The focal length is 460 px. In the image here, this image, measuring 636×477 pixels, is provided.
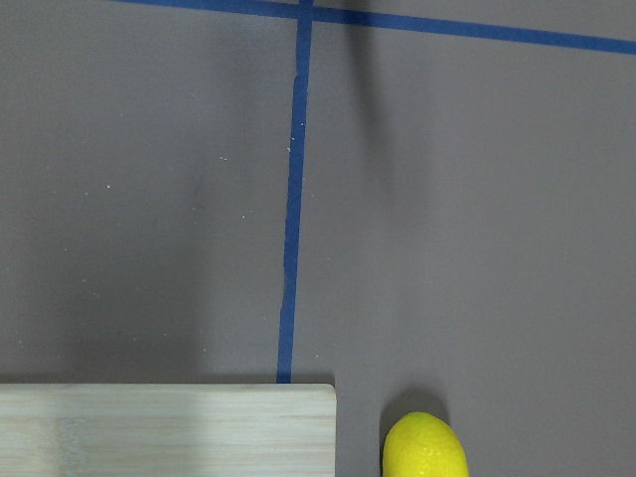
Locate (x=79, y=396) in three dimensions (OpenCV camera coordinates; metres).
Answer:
(-0.154, 0.102, 0.294)

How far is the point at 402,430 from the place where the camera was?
0.997ft

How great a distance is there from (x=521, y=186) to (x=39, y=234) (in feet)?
1.10

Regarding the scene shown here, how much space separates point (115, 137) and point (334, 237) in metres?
0.16

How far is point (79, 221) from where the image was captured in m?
0.30

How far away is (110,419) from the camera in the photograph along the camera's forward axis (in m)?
0.29

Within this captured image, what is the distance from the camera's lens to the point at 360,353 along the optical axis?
325mm

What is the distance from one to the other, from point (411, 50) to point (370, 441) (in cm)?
27.9

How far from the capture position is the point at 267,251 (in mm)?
318

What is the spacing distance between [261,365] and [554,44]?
1.026 ft

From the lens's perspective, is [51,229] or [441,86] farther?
[441,86]

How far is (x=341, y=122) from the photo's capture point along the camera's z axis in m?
0.32

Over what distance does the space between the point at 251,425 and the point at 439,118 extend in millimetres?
248

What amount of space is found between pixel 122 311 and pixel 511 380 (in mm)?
280

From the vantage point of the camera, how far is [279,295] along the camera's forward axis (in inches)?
12.57

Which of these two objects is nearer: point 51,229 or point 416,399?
point 51,229

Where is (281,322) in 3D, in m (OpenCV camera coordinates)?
(-0.026, 0.059, 0.320)

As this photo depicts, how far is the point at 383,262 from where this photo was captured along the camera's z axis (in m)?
0.33

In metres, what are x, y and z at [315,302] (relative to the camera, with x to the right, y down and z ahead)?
(-0.003, 0.046, 0.322)

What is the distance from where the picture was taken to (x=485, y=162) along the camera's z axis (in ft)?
1.09
